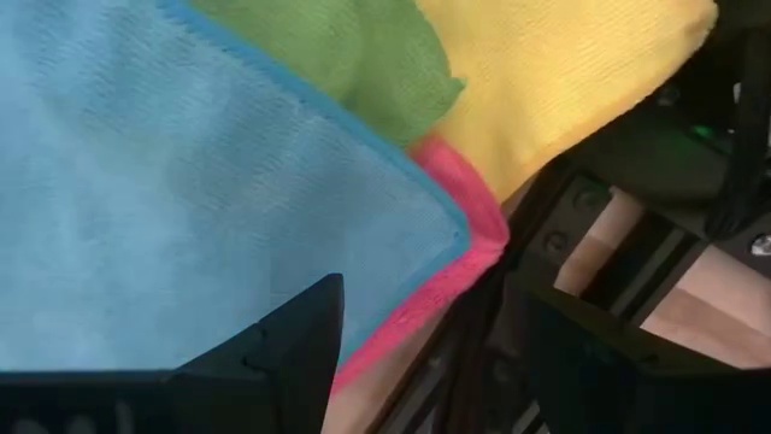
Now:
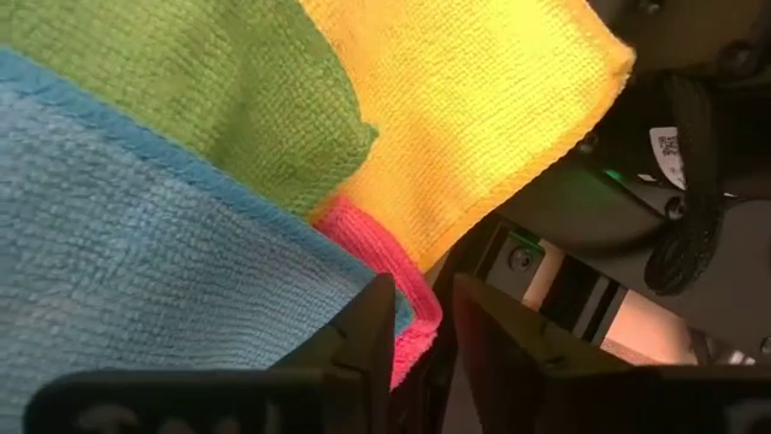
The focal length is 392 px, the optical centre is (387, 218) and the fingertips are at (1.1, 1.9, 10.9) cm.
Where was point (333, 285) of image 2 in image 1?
[420, 198]
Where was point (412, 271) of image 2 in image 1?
[488, 199]
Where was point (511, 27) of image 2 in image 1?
out of view
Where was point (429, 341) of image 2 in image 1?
[496, 257]
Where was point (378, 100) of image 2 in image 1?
[474, 59]
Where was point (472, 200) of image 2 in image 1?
[544, 144]
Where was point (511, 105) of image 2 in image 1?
[589, 62]
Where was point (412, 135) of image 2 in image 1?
[499, 89]
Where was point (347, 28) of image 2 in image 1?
[450, 4]
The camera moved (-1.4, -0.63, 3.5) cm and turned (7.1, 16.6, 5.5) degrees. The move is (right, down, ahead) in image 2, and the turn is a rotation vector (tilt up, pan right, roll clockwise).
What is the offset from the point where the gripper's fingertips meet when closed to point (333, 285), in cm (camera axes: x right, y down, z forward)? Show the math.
Match in image 1: (420, 198)
Lens distortion: small
With the camera's turn undone = (420, 198) rotated by (-7.1, -16.6, -5.5) degrees = (305, 249)
Shift in y = 249 - 285 = -36 px
Pixels from centre = 249 - 218 = 31 px
Depth = (focal length × move down - pixels from centre × move ahead) / shift = (392 × (-0.63) - 31 × 3.5) / (-36) = (-246.96 - 108.5) / (-36) = -355.46 / (-36) = 9.9 cm
Right of the camera = (x - centre x) × depth / focal length = (333 - 387) × 9.9 / 392 = -1.4 cm
Down from the camera = (y - centre y) × depth / focal length = (285 - 218) × 9.9 / 392 = 1.7 cm
From the fingertips = (right, down, depth) - fingertips = (-1.4, 1.7, 9.9) - (1.1, 1.9, 10.9) = (-2.5, -0.2, -1.0) cm
Would the fingertips close on that exact spot? maybe
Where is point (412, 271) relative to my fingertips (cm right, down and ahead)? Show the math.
Match in image 1: (488, 199)
Lens distortion: small
With the camera's turn undone = (488, 199) rotated by (-7.1, -16.6, -5.5) degrees = (372, 244)
Shift in x = 372 - 412 = -40 px
Pixels from centre = 372 - 387 = -15 px
Depth = (focal length × move right - pixels from centre × move ahead) / shift = (392 × (-1.4) - (-15) × 3.5) / (-40) = (-548.8 - (-52.5)) / (-40) = -496.3 / (-40) = 12.4 cm
Right of the camera = (x - centre x) × depth / focal length = (412 - 387) × 12.4 / 392 = 0.8 cm
Down from the camera = (y - centre y) × depth / focal length = (271 - 218) × 12.4 / 392 = 1.7 cm
From the fingertips = (right, down, depth) - fingertips = (0.8, 1.7, 12.4) - (1.1, 1.9, 10.9) = (-0.3, -0.2, 1.5) cm
Would the fingertips close on that exact spot? maybe
